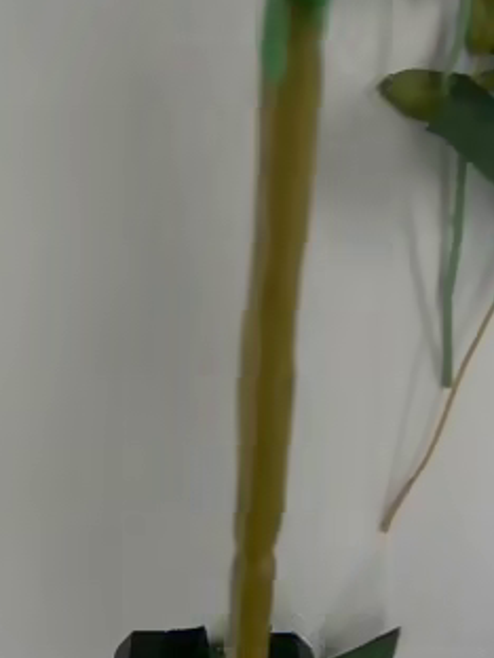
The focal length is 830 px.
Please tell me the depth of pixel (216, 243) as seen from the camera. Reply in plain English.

Looking through the camera, pixel (216, 243) is about 42.1 cm away.

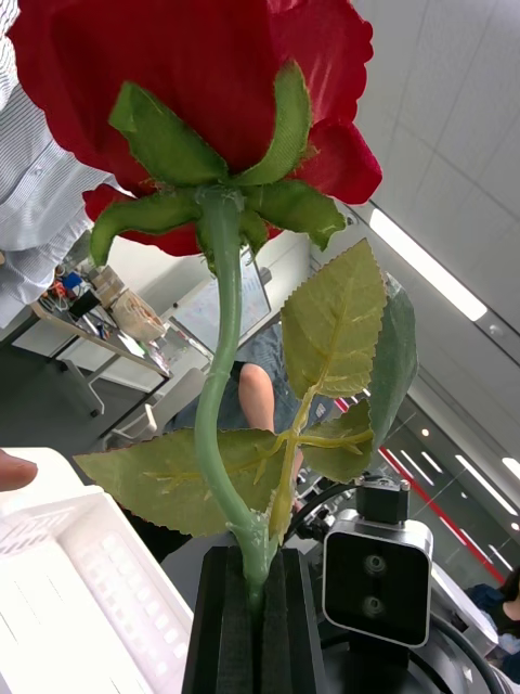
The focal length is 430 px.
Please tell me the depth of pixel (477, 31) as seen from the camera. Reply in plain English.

Looking through the camera, pixel (477, 31) is about 199.4 cm away.

